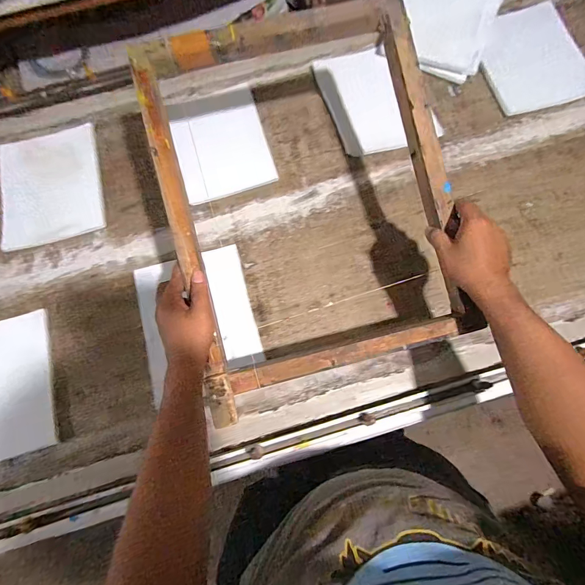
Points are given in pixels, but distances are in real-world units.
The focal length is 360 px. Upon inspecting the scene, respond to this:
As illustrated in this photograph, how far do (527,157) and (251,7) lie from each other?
1.05m

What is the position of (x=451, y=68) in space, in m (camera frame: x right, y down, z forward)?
(0.355, -0.500, 0.798)

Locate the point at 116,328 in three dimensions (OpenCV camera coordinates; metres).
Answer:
(-0.336, 0.068, 0.690)

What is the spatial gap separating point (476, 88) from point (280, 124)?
439 mm

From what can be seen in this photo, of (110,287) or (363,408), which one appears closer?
(363,408)

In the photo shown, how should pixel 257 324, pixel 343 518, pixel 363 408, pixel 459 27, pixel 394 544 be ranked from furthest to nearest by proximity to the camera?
pixel 459 27, pixel 257 324, pixel 363 408, pixel 343 518, pixel 394 544

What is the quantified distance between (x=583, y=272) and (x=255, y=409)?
66.0cm

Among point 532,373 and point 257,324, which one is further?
point 257,324

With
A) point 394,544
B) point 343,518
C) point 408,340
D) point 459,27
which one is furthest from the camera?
point 459,27

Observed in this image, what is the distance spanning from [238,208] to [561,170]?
669 millimetres

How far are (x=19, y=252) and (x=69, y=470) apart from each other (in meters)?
0.44

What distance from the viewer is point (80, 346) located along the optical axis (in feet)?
2.23

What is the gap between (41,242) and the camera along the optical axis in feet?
2.40

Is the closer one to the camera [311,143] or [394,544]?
[394,544]

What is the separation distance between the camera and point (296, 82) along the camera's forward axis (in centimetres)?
83.2

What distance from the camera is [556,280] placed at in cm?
68.3

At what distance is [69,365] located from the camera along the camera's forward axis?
2.192ft

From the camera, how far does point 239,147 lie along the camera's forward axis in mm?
787

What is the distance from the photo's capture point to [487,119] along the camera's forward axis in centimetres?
77.8

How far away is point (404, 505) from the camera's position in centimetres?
37.3

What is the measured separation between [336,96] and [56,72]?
3.891ft

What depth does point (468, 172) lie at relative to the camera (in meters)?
0.75

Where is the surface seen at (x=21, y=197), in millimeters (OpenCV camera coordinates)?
(-563, -197, 741)
